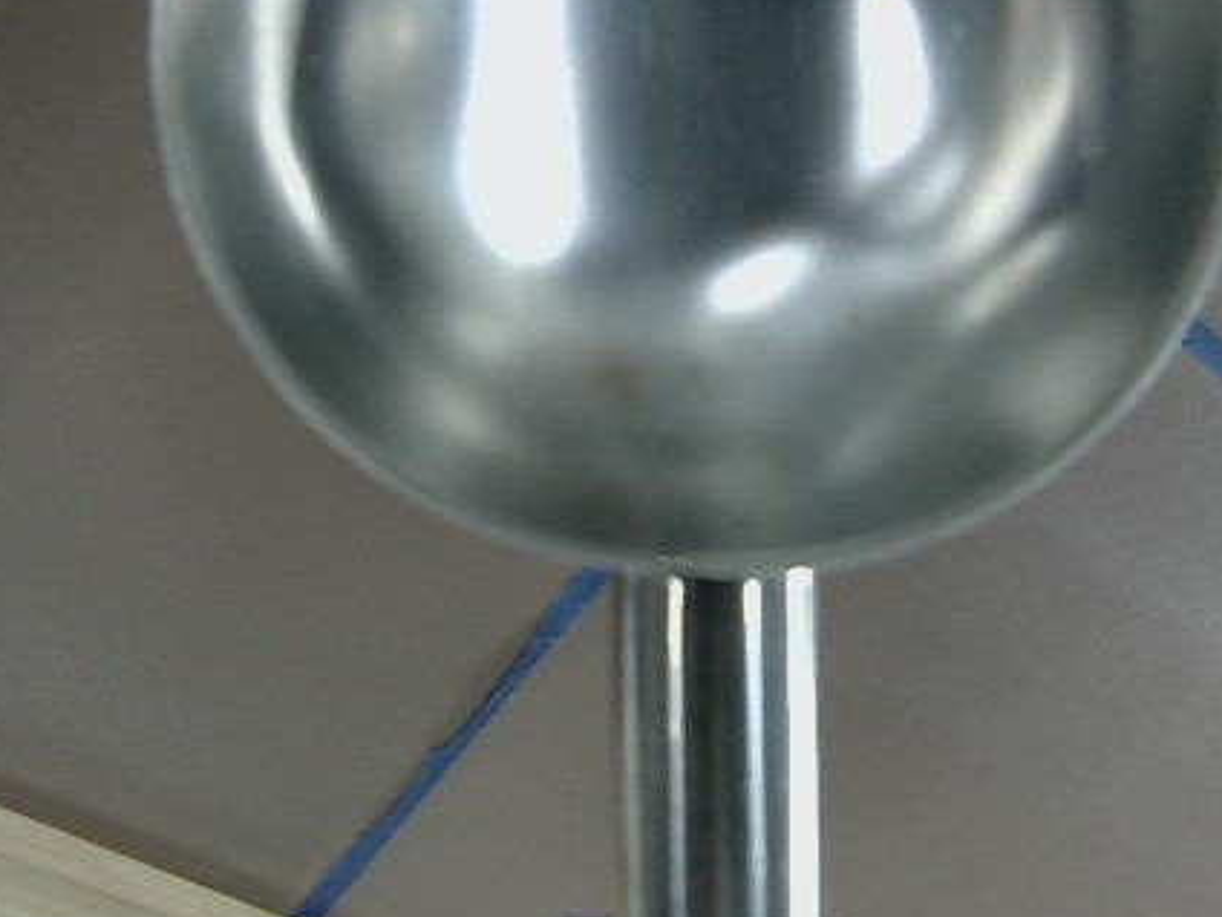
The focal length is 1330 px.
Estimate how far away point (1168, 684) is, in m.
0.487
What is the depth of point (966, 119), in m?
0.146
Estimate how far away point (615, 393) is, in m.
0.135
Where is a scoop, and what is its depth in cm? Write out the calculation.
Location: (707, 27)
Opposite edges: (211, 285), (1203, 285)
Size in pixels = 1203 − 211 = 992 px
Physical size ≈ 11.3 cm
Distance = focal length × physical size ÷ size in pixels = 1330 × 11.3 ÷ 992 = 15.2 cm
